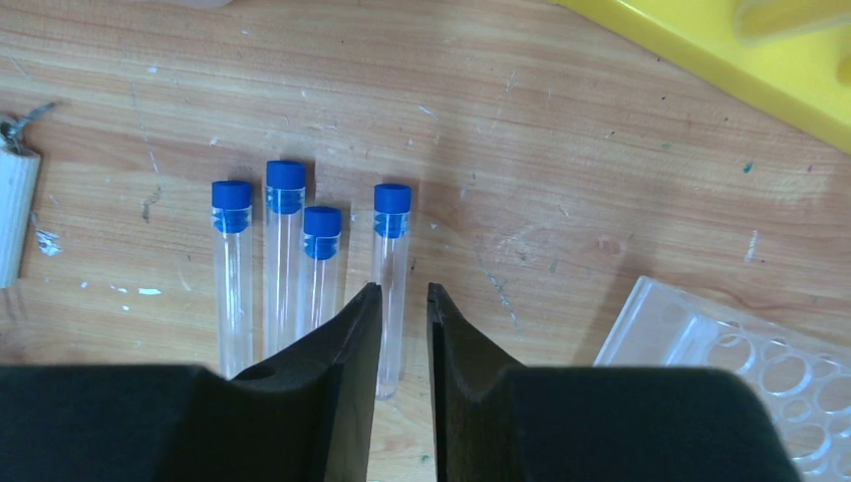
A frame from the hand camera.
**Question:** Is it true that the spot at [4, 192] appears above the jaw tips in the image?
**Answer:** yes

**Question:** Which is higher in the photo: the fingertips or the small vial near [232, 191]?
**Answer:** the small vial near [232, 191]

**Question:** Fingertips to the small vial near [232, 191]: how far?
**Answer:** 2.7 in

